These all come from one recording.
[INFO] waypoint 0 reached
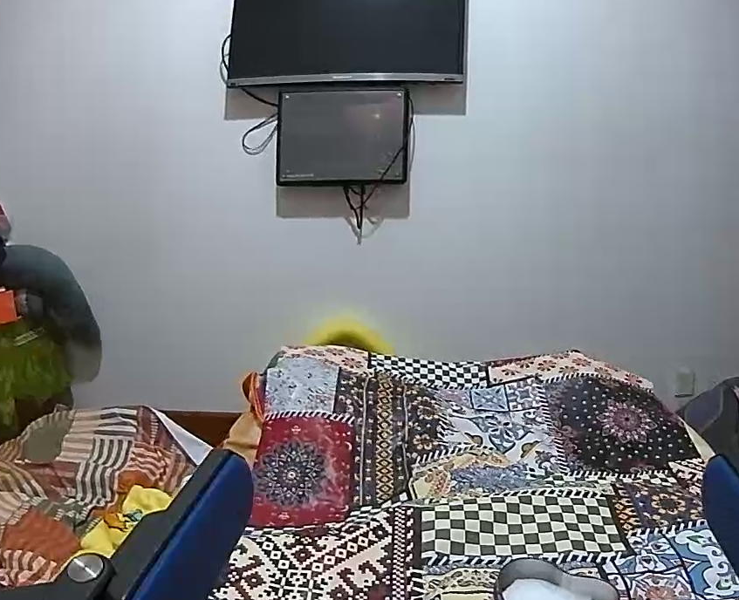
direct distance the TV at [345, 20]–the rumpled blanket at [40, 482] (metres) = 1.46
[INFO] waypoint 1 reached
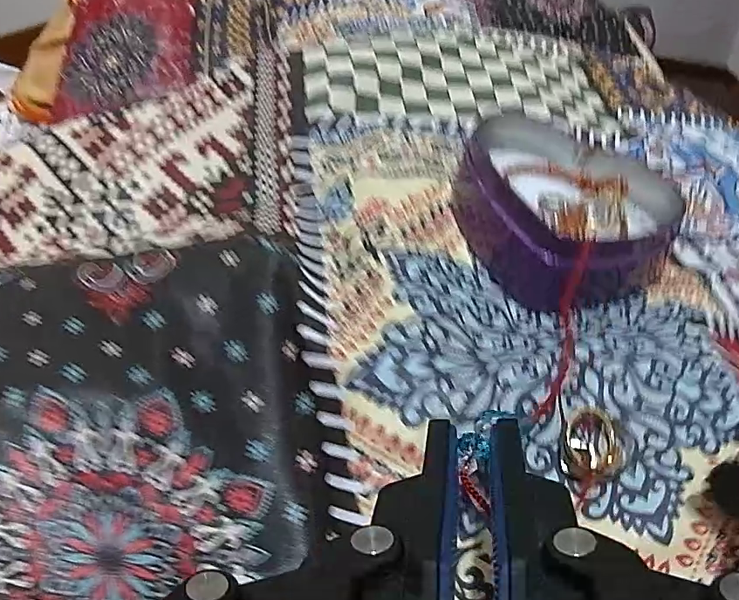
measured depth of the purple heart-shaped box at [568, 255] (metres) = 0.17
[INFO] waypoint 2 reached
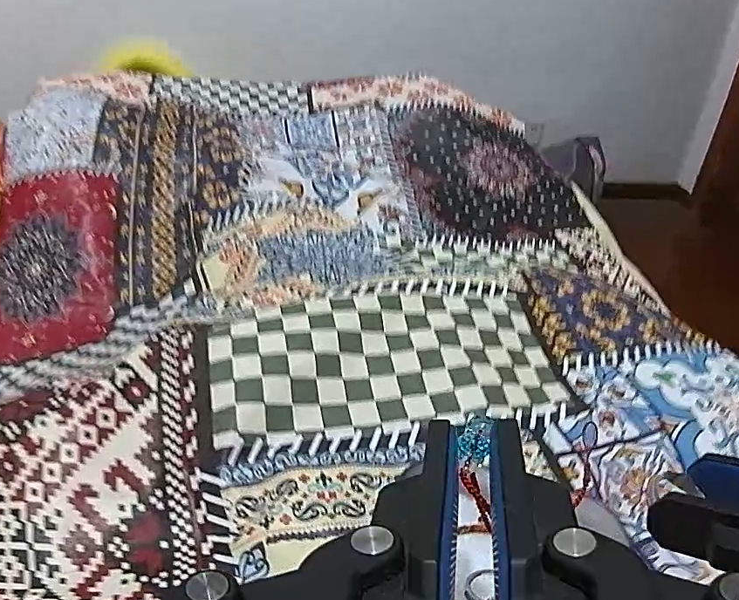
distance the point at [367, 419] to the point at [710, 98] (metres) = 2.22
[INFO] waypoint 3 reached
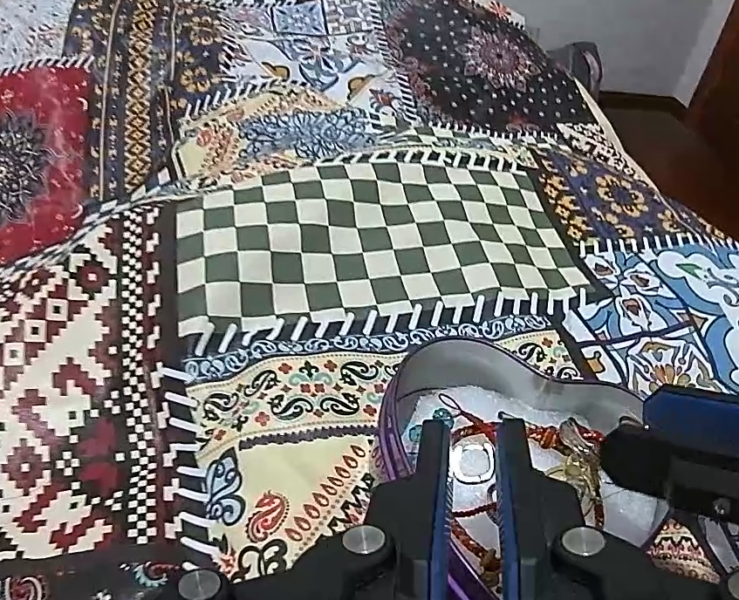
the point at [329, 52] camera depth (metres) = 0.56
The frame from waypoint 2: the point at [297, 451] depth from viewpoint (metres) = 0.25
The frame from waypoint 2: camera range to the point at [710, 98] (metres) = 1.77
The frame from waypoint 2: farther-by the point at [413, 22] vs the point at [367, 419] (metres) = 1.07
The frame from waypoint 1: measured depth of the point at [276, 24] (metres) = 0.52
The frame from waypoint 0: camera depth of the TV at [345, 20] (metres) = 1.48
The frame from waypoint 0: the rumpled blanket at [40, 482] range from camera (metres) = 0.91
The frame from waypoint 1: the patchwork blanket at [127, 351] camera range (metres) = 0.17
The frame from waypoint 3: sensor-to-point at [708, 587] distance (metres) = 0.06
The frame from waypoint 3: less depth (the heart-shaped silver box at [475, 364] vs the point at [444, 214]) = heart-shaped silver box at [475, 364]
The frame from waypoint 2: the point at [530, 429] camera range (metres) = 0.28
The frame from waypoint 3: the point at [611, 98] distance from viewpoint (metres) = 1.84
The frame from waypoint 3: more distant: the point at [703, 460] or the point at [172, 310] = point at [172, 310]
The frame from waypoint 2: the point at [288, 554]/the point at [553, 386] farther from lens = point at [553, 386]
